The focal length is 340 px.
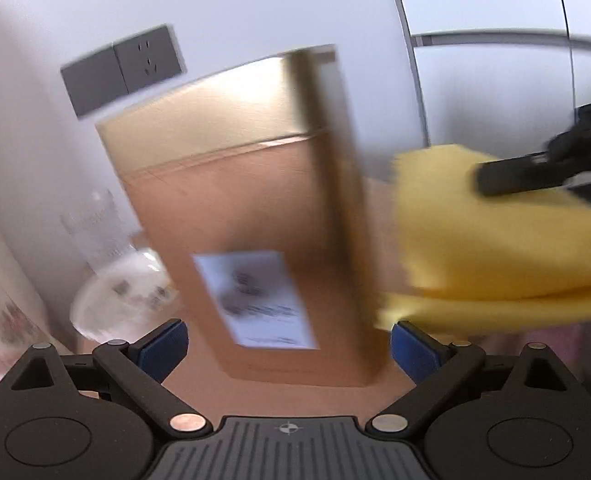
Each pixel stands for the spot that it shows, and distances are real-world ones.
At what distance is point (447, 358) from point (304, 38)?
59.2 cm

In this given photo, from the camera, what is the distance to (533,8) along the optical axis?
13.90 inches

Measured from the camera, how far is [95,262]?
0.409 m

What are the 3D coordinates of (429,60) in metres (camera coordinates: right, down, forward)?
(0.288, -0.382, 0.625)

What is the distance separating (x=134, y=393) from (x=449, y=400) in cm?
7.2

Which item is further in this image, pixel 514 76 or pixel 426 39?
pixel 426 39

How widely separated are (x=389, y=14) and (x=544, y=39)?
0.324 metres

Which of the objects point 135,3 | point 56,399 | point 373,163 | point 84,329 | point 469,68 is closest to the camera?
point 56,399

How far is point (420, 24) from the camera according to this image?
589 millimetres

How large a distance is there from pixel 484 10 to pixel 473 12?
0.091ft

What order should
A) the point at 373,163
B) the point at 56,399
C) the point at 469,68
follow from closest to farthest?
the point at 56,399 → the point at 469,68 → the point at 373,163

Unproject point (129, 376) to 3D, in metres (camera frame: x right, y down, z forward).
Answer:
(-0.041, 0.034, 0.074)

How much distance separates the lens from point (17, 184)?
1.330 ft

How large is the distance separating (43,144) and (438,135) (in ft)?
2.575

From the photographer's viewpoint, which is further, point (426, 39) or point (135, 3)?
point (426, 39)

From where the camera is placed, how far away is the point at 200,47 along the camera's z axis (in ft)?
1.546

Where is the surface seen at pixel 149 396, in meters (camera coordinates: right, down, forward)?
(-0.033, 0.035, 0.067)

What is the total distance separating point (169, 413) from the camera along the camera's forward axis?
0.062 meters

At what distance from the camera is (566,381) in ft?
0.204

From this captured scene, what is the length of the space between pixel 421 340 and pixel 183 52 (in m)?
0.530

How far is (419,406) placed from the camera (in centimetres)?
6.4

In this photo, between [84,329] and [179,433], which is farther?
[84,329]

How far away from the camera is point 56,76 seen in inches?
15.11
